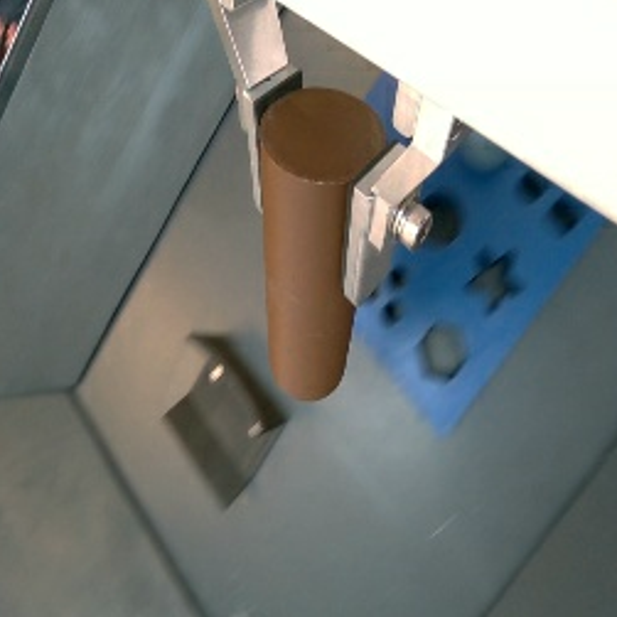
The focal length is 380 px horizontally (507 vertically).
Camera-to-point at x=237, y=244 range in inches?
Roughly 20 inches.
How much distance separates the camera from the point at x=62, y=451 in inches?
Roughly 21 inches.
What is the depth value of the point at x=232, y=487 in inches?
Roughly 18 inches.
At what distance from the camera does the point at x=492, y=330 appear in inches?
Roughly 14 inches.
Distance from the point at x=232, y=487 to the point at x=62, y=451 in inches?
Roughly 11 inches.
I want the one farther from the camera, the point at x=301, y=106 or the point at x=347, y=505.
The point at x=347, y=505.
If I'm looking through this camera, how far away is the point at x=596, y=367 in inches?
Roughly 15 inches.
